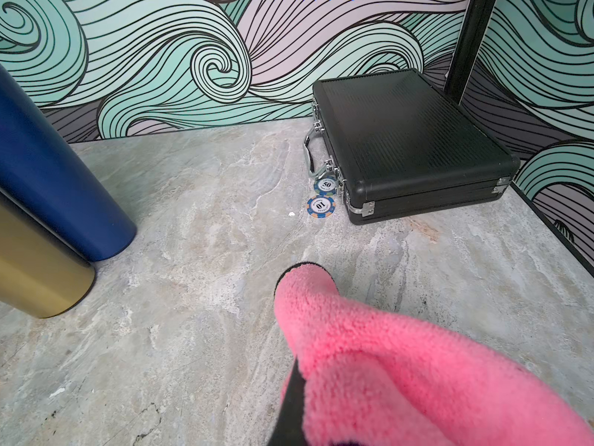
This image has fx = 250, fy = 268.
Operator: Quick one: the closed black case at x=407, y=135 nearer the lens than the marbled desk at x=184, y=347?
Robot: no
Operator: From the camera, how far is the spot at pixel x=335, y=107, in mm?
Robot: Estimated at 399 millimetres.
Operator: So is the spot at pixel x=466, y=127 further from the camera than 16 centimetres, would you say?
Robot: yes
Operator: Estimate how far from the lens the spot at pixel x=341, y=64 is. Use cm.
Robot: The camera is 49.7 centimetres from the spot at pixel x=341, y=64.
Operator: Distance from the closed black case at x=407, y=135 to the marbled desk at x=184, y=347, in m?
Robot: Somewhere around 0.353 metres.
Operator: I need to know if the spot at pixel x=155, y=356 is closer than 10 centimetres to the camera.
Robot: no
